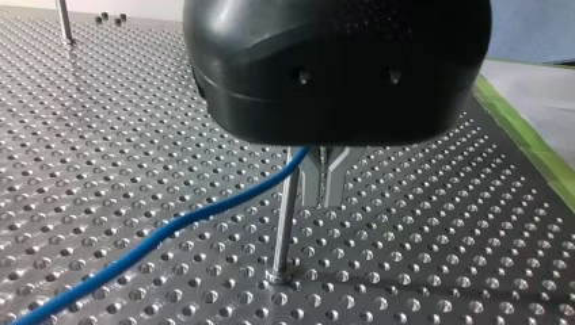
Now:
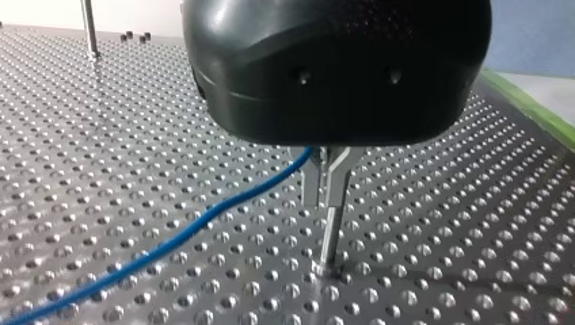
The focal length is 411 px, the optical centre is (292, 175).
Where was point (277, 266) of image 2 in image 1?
[235, 273]
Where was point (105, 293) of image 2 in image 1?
[80, 303]
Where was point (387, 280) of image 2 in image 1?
[330, 286]
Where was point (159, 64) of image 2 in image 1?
[134, 52]
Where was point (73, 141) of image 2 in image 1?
[49, 144]
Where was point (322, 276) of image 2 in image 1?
[275, 283]
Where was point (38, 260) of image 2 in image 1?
[20, 272]
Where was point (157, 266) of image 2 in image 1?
[127, 276]
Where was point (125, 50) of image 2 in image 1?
[100, 36]
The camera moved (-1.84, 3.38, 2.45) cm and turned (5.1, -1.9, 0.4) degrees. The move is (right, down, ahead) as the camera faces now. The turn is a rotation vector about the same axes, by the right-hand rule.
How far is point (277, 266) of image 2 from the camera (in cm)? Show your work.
Match in image 1: (235, 273)
Lens distortion: small
Without the rotation = (235, 273) rotated by (-5.1, 1.9, -0.4) degrees = (248, 312)
Parallax in y = 312 - 266 = 46 px
Pixels from centre = 312 - 175 = 137 px
Depth = (focal length * move down - pixels from centre * move ahead) / parallax = (411 * 3.38 - 137 * 2.45) / 46 = (1389.18 - 335.65) / 46 = 1053.53 / 46 = 22.9 cm
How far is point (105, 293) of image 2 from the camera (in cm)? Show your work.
Match in image 1: (80, 303)
Lens distortion: small
Without the rotation = (80, 303) rotated by (-5.1, 1.9, -0.4) degrees = (91, 343)
Parallax in y = 343 - 293 = 50 px
Pixels from centre = 343 - 175 = 168 px
Depth = (focal length * move down - pixels from centre * move ahead) / parallax = (411 * 3.38 - 168 * 2.45) / 50 = (1389.18 - 411.6) / 50 = 977.58 / 50 = 19.6 cm
